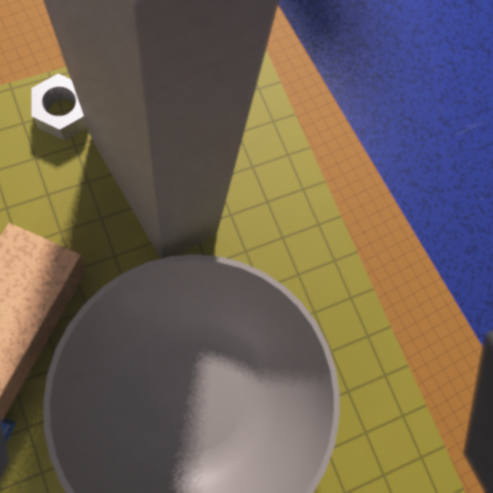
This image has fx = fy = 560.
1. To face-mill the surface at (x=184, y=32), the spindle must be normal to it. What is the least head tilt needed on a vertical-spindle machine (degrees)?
90
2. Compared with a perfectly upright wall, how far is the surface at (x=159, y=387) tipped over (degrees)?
90
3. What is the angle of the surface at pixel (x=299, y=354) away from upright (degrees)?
35
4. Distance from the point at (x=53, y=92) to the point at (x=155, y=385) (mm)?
191
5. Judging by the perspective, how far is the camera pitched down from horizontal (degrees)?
74
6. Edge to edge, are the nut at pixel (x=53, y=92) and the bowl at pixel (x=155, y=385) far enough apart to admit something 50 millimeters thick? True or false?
true
